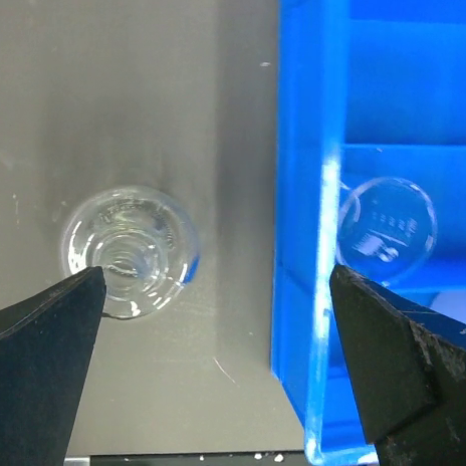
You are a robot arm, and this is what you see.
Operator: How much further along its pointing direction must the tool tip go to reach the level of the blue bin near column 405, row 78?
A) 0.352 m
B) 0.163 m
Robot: B)
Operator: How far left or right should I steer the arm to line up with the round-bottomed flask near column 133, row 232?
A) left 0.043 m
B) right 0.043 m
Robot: A)
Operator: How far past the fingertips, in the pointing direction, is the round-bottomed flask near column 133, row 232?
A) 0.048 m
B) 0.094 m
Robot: A)
